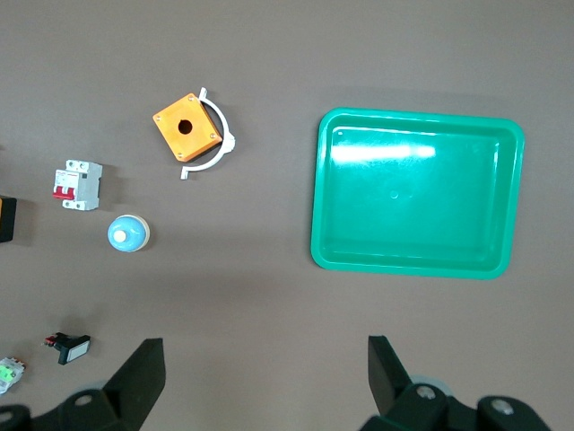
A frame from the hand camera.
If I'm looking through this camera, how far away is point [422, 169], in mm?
The depth is 580mm.
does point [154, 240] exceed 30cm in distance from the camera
Yep.
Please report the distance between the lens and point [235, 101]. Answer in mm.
About 573mm.
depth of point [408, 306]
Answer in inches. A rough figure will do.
Estimated at 24in.
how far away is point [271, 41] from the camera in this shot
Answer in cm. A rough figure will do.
Estimated at 56cm.
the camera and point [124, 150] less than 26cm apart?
Nope.
